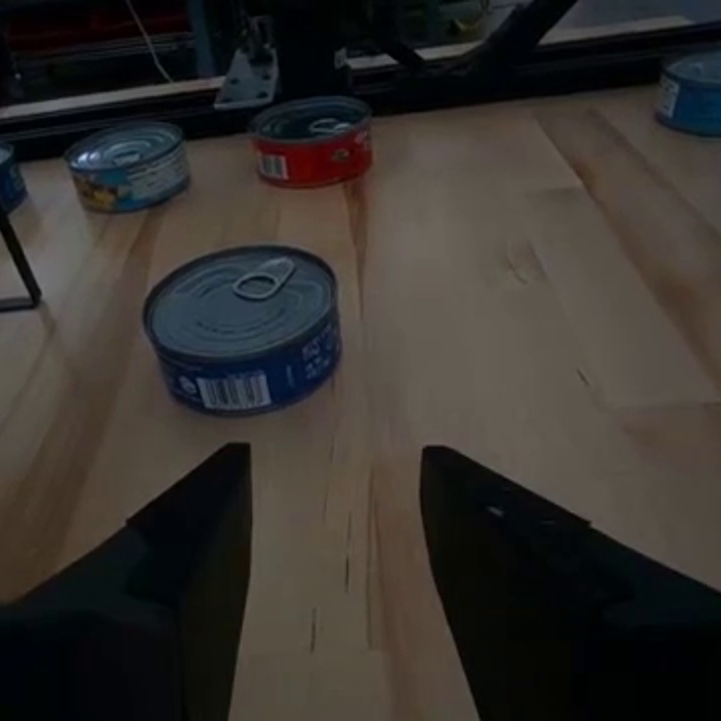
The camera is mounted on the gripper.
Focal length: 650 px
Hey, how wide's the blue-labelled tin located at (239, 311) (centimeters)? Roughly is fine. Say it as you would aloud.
eight centimetres

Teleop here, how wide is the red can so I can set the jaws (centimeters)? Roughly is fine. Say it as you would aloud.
seven centimetres

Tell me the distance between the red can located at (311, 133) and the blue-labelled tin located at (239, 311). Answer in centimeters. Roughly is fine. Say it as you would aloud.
twenty-two centimetres

